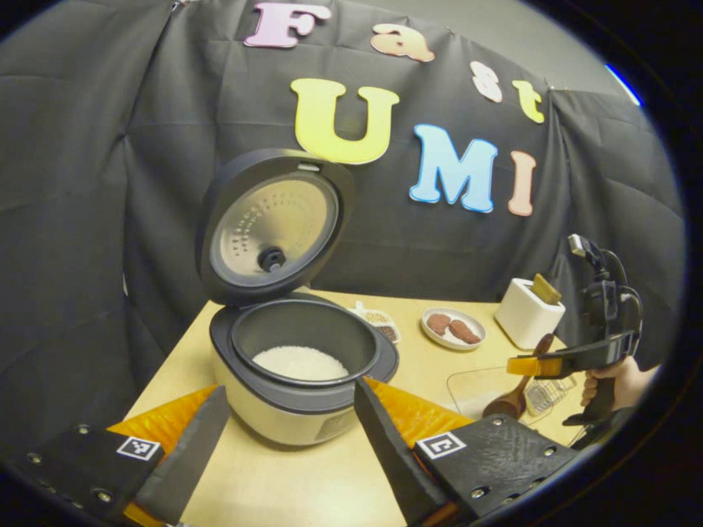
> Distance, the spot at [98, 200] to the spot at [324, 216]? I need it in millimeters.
My estimate is 675 millimeters.
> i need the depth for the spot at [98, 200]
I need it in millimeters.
The spot at [98, 200] sits about 482 millimeters away.
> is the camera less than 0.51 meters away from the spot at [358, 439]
Yep.
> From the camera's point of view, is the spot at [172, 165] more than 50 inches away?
Nope.
